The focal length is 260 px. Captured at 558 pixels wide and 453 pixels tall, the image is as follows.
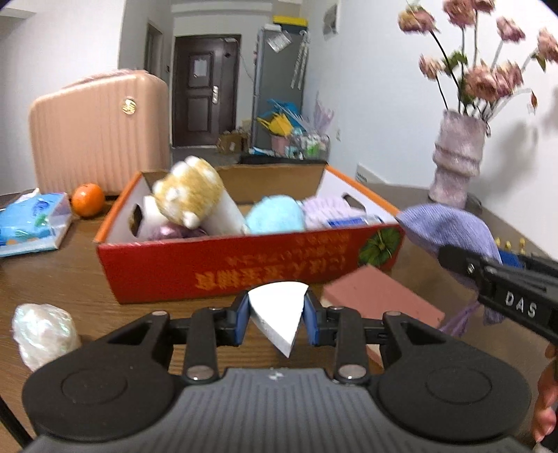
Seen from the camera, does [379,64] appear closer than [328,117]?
Yes

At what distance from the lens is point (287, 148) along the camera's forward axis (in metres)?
2.404

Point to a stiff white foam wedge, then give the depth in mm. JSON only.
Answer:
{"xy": [277, 309], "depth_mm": 131}

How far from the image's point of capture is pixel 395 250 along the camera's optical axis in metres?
0.291

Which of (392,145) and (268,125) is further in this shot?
(268,125)

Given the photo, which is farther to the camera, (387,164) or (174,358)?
(387,164)

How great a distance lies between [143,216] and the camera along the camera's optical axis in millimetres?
322

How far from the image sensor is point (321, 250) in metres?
0.252

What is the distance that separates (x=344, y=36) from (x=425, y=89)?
1.100m

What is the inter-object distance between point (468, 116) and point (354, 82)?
128.1 centimetres

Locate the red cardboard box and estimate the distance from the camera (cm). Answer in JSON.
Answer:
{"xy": [223, 268], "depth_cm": 22.9}

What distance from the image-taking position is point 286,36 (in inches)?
90.85

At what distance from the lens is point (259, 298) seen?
0.456 feet

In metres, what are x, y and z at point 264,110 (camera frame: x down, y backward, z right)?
(-1.378, -2.716, -0.147)

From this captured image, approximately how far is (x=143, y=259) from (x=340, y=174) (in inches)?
13.08

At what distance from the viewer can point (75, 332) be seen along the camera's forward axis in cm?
14.4

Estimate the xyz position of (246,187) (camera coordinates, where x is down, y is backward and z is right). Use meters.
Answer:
(-0.076, -0.436, -0.053)

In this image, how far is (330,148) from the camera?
6.462ft

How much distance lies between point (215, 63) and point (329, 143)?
10.586ft
